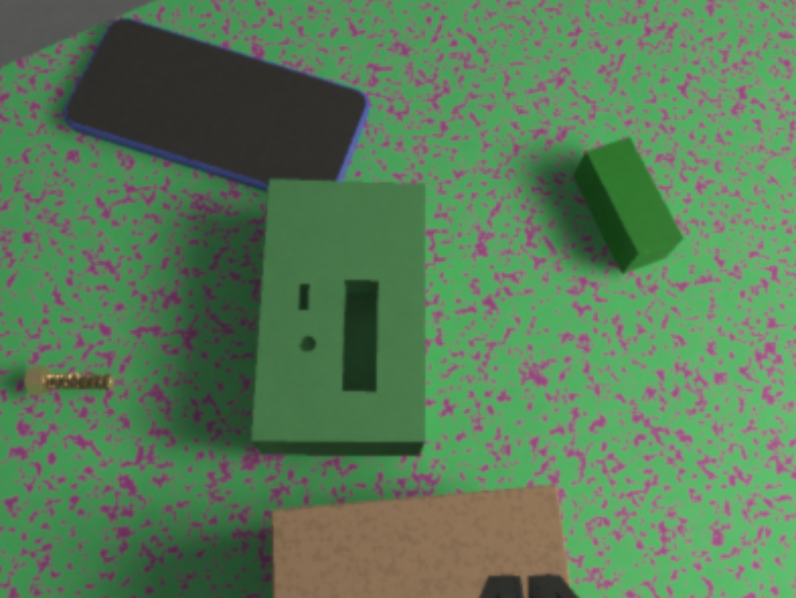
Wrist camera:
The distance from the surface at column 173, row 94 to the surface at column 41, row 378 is 16.8 cm.
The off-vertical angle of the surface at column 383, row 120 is 90 deg.
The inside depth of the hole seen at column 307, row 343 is 0.5 cm.
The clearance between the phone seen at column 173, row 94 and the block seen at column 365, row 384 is 0.4 cm.
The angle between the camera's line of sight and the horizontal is 71 deg.
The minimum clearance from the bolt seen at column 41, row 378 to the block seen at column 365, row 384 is 7.3 cm.
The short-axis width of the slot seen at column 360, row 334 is 1.6 cm.
